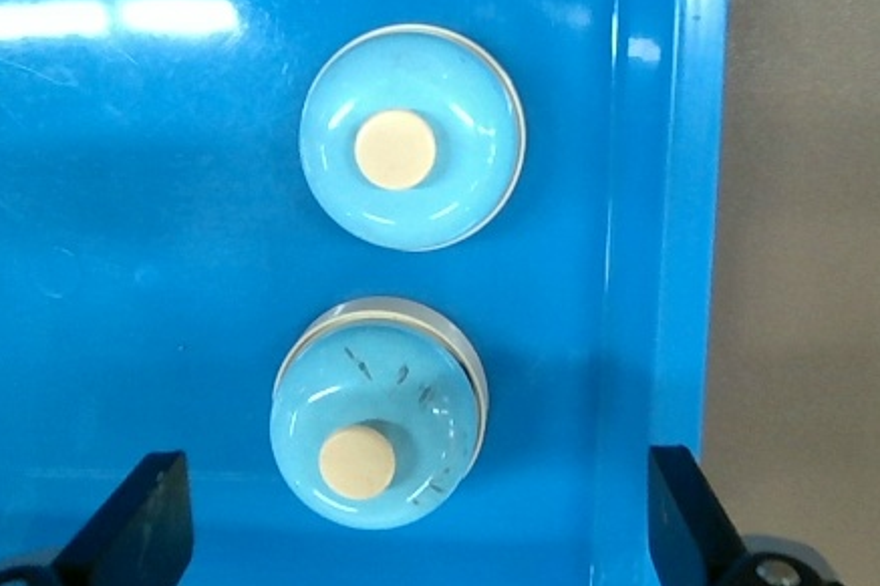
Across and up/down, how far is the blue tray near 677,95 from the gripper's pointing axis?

Right 0.063 m and up 0.076 m.

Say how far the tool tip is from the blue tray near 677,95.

0.107 m.

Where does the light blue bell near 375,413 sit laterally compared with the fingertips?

Left 0.013 m.

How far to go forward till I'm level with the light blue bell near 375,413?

0.038 m.

